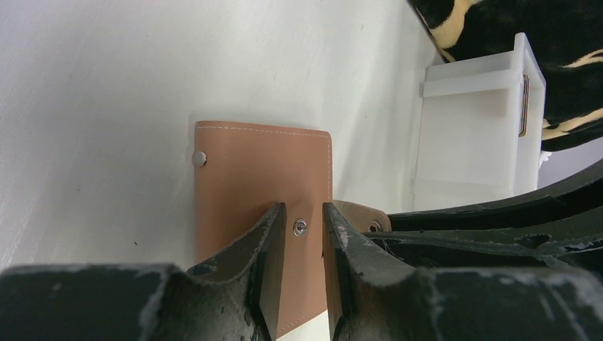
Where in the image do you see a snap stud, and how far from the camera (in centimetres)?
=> (300, 227), 15.8 centimetres
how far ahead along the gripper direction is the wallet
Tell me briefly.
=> Something like 0.9 centimetres.
